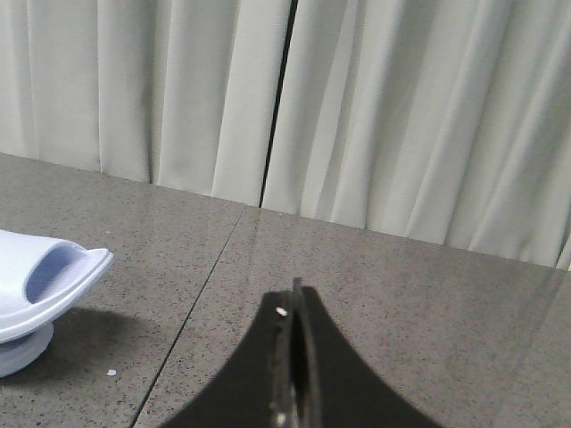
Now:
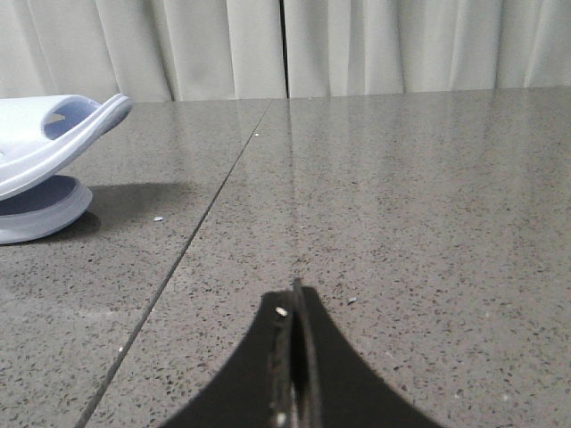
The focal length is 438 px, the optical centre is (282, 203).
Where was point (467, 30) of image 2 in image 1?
[429, 192]
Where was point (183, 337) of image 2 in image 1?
out of view
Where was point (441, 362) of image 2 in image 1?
out of view
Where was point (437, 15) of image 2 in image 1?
[406, 172]
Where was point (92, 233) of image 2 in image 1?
[45, 380]
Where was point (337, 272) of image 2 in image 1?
out of view
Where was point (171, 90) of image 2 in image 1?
[151, 173]
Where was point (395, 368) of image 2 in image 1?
out of view
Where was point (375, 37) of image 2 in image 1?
[349, 177]
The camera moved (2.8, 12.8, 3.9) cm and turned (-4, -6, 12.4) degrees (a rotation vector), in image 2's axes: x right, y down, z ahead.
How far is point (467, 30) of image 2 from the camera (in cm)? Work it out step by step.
Match in image 1: (429, 192)
Lens distortion: small
With the camera's turn undone = (429, 192) rotated by (4, 6, -12.4) degrees = (473, 122)
Shift in y = 122 - 30 = 92 px
Pixels from centre = 122 - 203 = -81 px
Depth = (focal length * move down - pixels from centre * move ahead) / shift = (438 * 12.8 - (-81) * 3.9) / 92 = (5606.4 - (-315.9)) / 92 = 5922.3 / 92 = 64.4 cm
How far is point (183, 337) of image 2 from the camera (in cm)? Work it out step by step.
Match in image 1: out of view, so can't triangulate
Estimated depth ~ 23.5 cm
